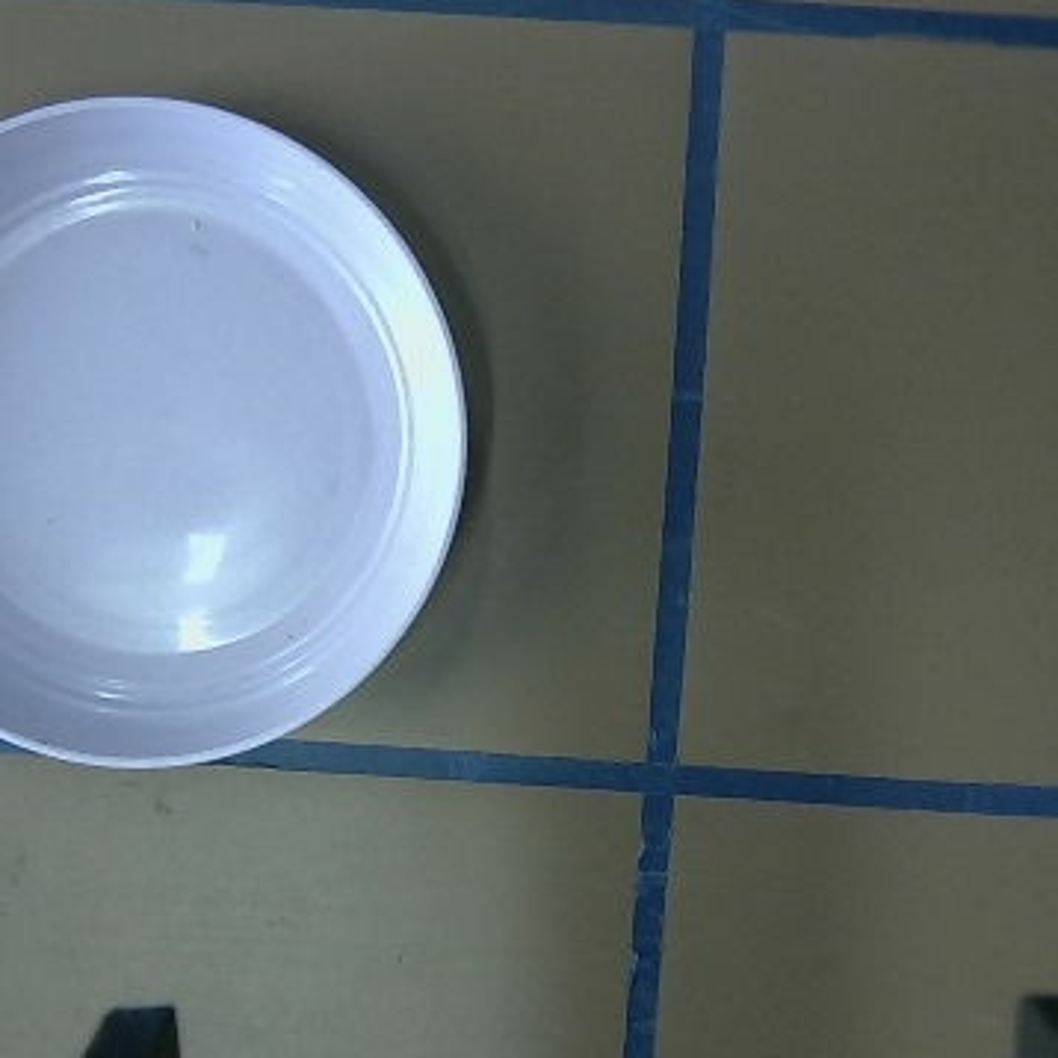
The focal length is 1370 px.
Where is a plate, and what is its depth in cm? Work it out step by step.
Location: (134, 406)
Endpoints: (134, 99), (134, 763)
Apparent size = 763 - 99 = 664 px
True size ≈ 20.0 cm
Depth = focal length · true size / apparent size = 1370 · 20.0 / 664 = 41.3 cm
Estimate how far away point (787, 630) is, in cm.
43.7
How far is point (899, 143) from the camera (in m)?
0.426
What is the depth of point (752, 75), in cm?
42.6
